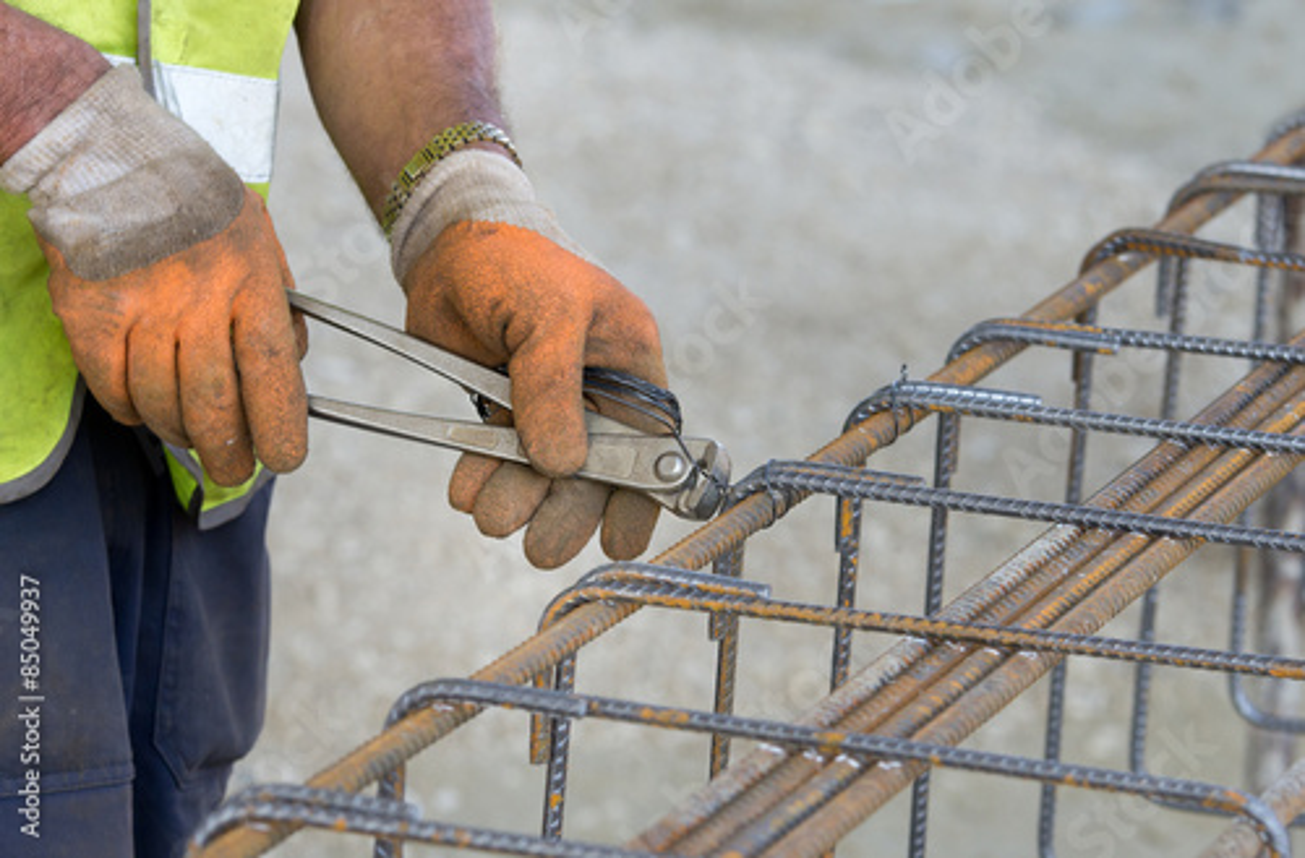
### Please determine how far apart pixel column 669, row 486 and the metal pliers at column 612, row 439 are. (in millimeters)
The distance is about 33 mm.

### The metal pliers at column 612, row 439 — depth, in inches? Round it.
About 41 in from the camera.

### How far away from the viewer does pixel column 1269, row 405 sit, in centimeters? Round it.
About 101 cm.

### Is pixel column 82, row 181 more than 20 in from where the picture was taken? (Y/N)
Y.

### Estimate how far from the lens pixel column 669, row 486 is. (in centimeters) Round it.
Roughly 104 cm.

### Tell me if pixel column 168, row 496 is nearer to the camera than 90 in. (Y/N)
Y.

